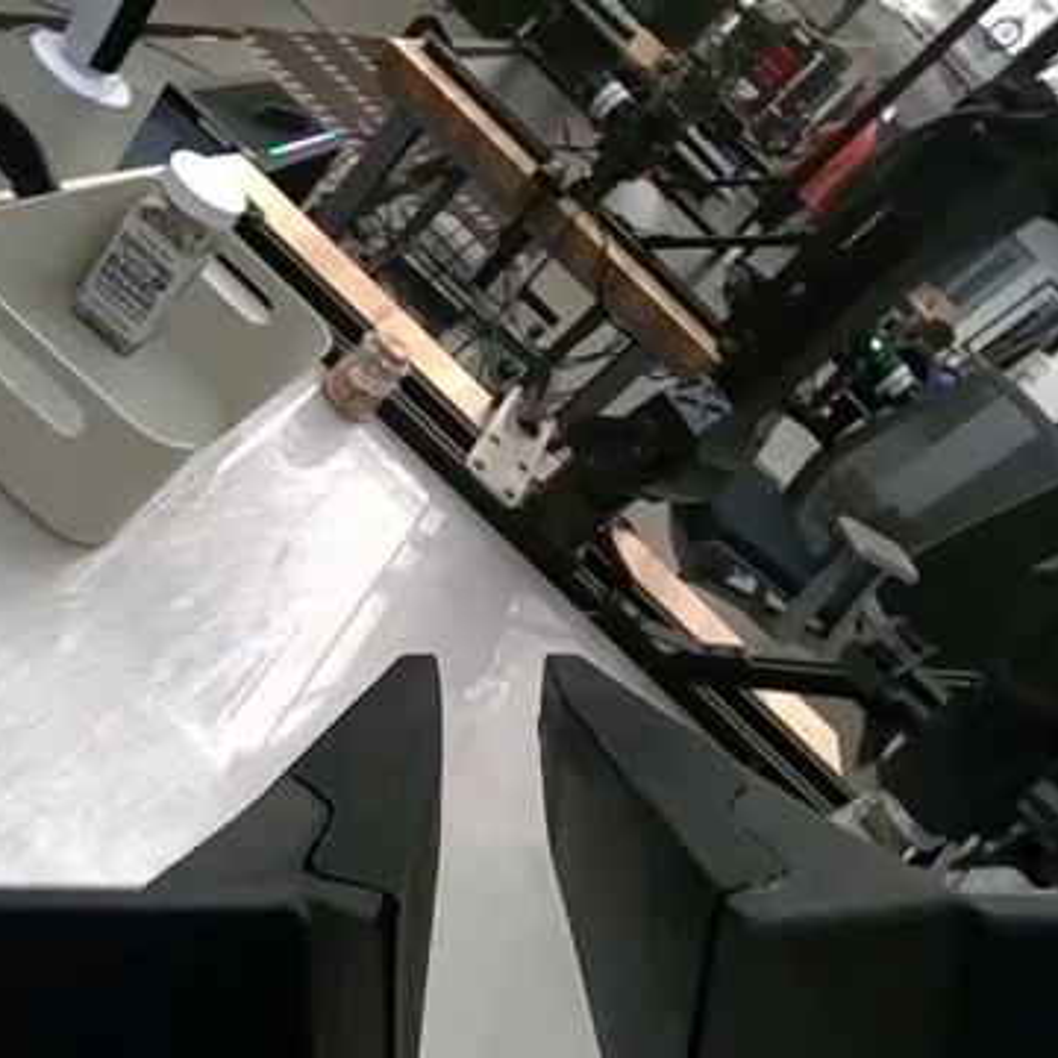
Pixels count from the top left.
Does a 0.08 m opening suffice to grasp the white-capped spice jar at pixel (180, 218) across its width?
Yes
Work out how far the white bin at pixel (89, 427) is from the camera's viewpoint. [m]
Somewhere near 0.39 m.
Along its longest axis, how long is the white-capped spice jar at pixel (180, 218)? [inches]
Roughly 5 in.
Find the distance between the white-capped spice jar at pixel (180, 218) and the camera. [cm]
Depth: 49 cm.
